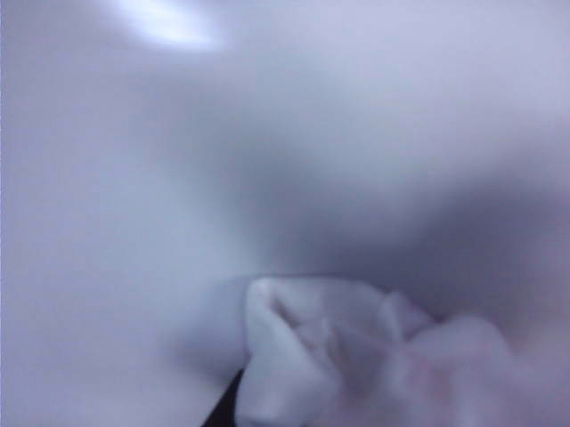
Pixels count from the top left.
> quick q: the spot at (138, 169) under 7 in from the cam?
Yes.
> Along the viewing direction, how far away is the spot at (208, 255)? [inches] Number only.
3.7
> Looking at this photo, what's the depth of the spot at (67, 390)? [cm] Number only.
11.1
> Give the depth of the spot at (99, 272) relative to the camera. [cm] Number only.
9.7
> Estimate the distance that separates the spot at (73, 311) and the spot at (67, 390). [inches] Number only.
1.1
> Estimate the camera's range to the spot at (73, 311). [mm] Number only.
101
